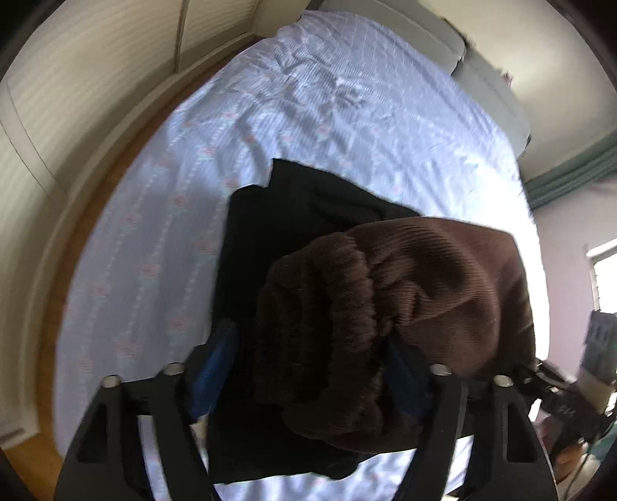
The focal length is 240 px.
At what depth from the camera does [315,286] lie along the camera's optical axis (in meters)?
0.107

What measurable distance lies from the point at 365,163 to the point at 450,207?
0.239 m

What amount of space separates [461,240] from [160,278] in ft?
0.902

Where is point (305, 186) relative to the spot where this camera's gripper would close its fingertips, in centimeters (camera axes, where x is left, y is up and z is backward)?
(-0.1, 9.6, -5.5)

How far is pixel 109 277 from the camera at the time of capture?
19.8cm

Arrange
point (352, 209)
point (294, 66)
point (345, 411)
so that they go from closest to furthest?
point (345, 411)
point (352, 209)
point (294, 66)

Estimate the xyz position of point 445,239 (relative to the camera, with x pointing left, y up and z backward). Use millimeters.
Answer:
(-76, 12, -112)

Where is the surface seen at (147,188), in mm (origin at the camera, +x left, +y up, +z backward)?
(199, 93, -241)

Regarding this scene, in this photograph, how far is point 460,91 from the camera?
0.880 m

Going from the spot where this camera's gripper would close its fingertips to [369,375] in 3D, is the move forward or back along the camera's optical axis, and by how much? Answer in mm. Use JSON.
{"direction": "back", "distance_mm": 42}

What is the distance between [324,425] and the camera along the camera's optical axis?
8.7 centimetres

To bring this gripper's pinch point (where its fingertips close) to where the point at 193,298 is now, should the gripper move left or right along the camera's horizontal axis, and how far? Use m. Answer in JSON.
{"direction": "left", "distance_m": 0.117}

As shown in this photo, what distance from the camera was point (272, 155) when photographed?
0.312m

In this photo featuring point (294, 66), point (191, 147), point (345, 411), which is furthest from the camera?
point (294, 66)

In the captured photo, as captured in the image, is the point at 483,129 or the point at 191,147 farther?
the point at 483,129

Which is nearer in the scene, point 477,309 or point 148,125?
point 477,309

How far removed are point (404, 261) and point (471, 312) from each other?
2.54 inches

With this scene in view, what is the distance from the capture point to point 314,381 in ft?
0.333

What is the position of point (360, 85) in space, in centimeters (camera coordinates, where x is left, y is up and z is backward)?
(-14.6, 46.6, -48.6)

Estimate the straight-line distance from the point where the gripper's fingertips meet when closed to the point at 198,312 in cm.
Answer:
14.6

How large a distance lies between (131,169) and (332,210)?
0.285m

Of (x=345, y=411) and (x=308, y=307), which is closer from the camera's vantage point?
(x=345, y=411)

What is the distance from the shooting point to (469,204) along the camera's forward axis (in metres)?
0.502

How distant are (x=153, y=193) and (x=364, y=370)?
29.3 cm

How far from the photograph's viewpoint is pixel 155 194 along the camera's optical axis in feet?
0.793

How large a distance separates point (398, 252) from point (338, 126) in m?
0.367

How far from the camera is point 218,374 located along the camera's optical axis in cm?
8.1
